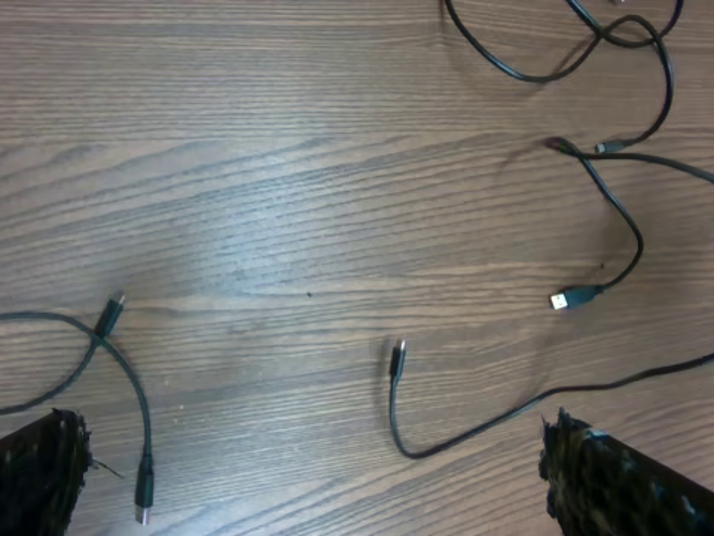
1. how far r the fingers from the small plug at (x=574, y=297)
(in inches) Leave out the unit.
17.3
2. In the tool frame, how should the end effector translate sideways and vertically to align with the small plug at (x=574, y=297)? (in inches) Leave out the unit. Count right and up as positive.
9.5, -6.1
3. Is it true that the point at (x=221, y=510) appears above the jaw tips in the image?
no
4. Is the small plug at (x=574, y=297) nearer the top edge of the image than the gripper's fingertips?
yes
